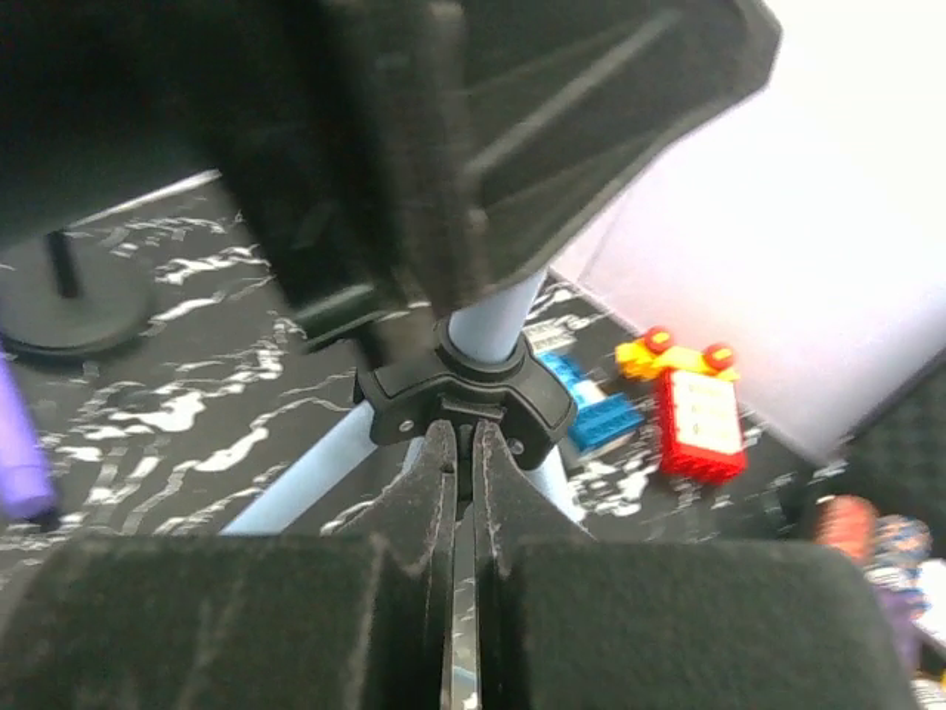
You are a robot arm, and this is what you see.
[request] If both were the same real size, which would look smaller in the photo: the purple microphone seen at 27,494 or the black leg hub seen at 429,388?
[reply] the purple microphone
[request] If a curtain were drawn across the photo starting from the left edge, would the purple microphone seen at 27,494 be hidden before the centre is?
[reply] yes
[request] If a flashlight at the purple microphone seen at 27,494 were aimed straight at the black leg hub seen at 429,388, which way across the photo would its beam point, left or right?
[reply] right
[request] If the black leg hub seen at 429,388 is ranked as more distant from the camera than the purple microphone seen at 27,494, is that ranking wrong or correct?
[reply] wrong
